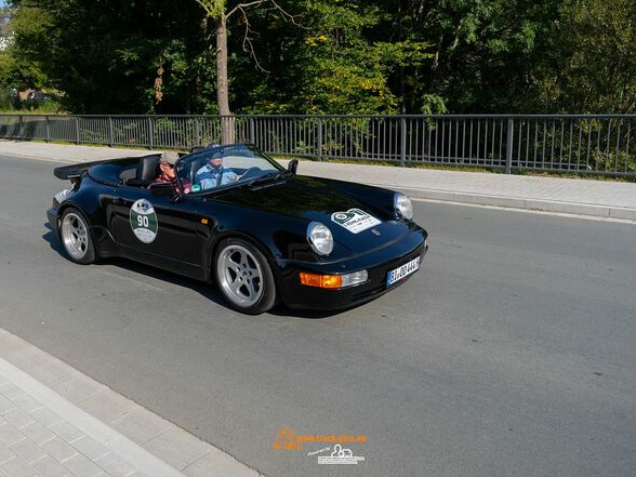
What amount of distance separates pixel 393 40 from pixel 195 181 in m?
23.5

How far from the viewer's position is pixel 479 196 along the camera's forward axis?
10839mm

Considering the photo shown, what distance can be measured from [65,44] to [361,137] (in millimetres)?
18817

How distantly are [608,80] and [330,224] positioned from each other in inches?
669

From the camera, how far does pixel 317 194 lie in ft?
19.5

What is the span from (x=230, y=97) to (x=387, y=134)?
1206 centimetres

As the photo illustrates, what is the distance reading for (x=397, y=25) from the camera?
2671 cm

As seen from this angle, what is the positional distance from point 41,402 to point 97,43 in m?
24.8

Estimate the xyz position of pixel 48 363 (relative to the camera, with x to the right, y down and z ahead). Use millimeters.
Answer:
(-1847, 859, 4417)

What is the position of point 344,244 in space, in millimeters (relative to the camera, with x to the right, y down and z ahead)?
(208, 51, 5066)

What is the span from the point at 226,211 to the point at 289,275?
891 millimetres

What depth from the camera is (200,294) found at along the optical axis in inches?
236

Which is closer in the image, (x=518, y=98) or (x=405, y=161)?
(x=405, y=161)

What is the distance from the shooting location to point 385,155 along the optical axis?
50.5ft

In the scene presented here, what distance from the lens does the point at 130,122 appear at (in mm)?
22214

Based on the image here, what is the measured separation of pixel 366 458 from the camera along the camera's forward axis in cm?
327

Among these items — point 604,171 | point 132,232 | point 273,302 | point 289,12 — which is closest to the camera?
point 273,302

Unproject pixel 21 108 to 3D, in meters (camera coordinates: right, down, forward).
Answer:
(-32.74, -14.31, 71.18)

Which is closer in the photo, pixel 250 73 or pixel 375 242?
pixel 375 242

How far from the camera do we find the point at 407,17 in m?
26.0

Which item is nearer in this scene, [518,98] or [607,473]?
[607,473]

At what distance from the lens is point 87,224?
6.81 metres

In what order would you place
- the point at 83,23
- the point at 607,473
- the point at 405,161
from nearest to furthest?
the point at 607,473, the point at 405,161, the point at 83,23
